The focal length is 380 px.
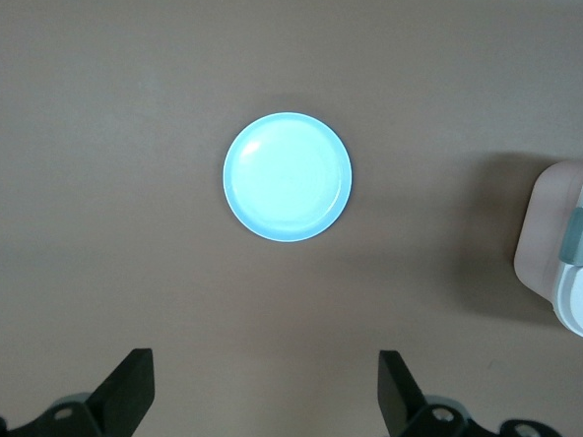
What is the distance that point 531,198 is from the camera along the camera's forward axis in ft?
1.842

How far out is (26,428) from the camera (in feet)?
0.345

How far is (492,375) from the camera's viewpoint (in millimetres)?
620

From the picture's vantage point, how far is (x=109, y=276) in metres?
0.593

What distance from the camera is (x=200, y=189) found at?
57.3 cm

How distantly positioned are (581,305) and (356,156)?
0.335 metres

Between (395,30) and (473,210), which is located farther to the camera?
(473,210)

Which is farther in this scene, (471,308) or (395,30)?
(471,308)

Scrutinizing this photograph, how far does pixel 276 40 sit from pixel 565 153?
0.456 meters

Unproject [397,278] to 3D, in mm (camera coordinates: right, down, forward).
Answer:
(165, 93, 595)

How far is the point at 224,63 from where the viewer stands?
54.7cm

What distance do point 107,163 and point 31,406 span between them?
0.436 meters

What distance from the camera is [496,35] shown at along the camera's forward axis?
1.778 feet

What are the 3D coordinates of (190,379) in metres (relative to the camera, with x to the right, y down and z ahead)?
(-0.167, 0.266, 0.620)

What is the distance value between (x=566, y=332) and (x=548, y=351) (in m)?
0.043

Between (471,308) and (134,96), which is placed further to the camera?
(471,308)

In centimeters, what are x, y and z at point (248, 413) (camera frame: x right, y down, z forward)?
(-7.2, 32.8, 63.0)

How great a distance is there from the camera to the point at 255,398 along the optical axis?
2.051 ft

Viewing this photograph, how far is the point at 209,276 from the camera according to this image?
593 millimetres

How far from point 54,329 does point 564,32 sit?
2.911 feet

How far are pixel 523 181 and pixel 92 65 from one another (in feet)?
2.151
